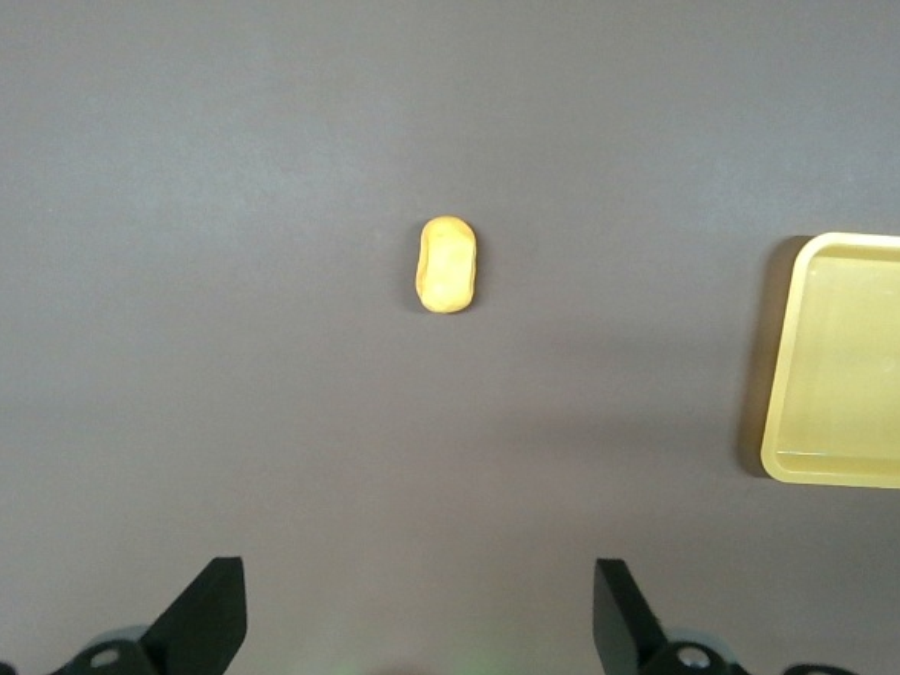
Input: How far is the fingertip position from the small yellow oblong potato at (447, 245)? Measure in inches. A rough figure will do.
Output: About 17in
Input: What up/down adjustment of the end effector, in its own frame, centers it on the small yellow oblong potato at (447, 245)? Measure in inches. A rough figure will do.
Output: Up 6in
